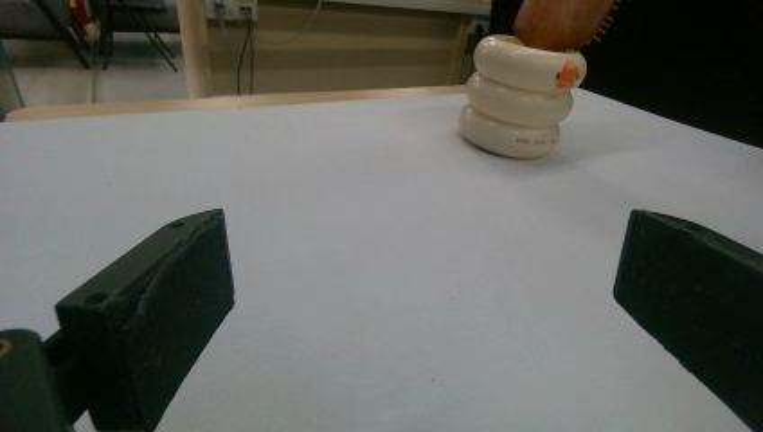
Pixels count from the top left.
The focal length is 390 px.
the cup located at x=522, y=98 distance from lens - 34.9cm.
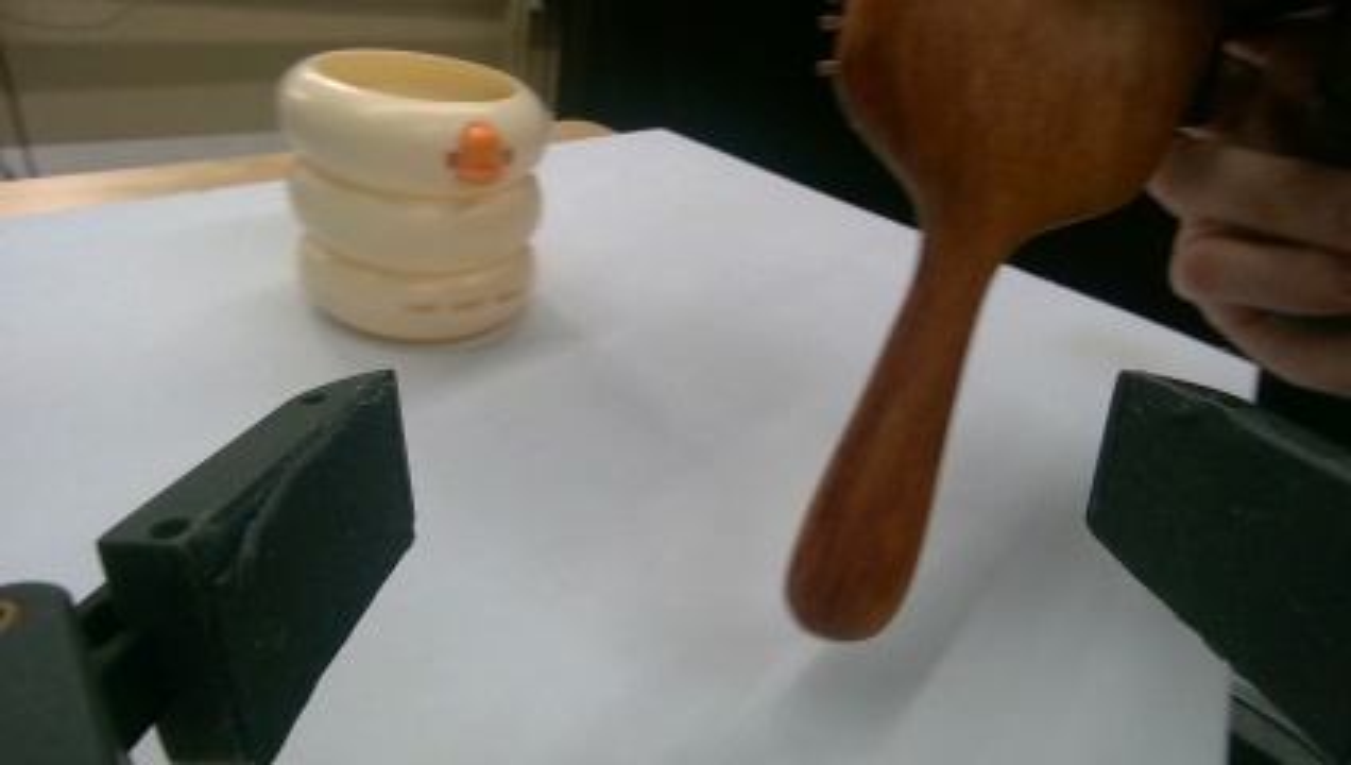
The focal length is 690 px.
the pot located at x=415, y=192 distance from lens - 25.8cm.
